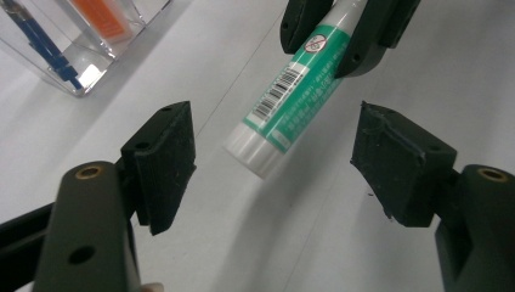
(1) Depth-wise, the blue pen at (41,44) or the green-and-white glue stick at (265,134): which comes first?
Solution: green-and-white glue stick
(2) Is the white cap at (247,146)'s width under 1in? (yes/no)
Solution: Yes.
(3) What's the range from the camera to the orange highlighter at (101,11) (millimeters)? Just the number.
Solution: 195
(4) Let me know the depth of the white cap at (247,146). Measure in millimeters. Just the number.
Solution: 110
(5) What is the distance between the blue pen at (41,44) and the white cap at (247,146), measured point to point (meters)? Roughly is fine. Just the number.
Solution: 0.16
